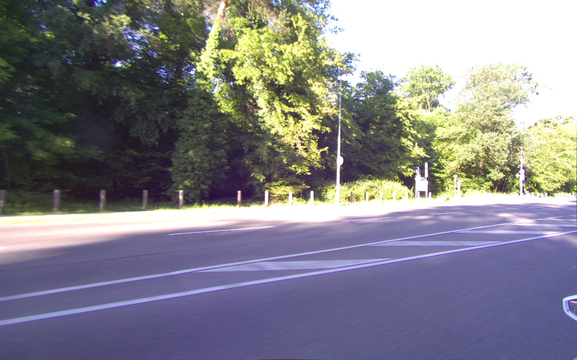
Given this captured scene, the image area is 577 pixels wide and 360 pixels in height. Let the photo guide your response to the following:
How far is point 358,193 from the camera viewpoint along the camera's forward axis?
78.6 ft

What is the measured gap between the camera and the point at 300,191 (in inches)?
896

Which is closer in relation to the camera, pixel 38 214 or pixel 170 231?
pixel 170 231

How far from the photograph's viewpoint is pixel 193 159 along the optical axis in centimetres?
1577

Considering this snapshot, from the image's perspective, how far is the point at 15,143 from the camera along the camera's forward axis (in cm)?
1340

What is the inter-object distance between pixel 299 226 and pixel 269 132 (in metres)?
12.3

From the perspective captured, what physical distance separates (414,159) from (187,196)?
80.5ft

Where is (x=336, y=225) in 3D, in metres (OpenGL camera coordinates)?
(1.48, -1.36, -9.59)

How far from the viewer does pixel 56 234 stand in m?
7.07

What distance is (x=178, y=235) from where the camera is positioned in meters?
7.39

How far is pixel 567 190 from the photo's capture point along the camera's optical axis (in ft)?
169

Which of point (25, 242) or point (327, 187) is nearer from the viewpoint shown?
point (25, 242)

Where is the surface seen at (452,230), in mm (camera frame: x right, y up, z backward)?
(5131, -1485, -9380)

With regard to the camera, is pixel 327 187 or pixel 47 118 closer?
pixel 47 118

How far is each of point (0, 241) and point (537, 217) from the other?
18978mm

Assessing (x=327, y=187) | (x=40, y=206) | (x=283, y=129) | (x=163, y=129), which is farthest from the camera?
(x=327, y=187)

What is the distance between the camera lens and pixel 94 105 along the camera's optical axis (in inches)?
667

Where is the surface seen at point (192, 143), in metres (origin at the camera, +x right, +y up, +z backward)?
(-5.42, 2.07, -16.26)

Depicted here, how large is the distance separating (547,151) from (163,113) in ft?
169

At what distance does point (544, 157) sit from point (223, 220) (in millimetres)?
50557

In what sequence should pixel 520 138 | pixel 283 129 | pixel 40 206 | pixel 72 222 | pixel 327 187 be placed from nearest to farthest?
pixel 72 222
pixel 40 206
pixel 283 129
pixel 327 187
pixel 520 138

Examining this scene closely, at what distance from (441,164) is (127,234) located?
3894 cm

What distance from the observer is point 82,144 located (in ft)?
53.2
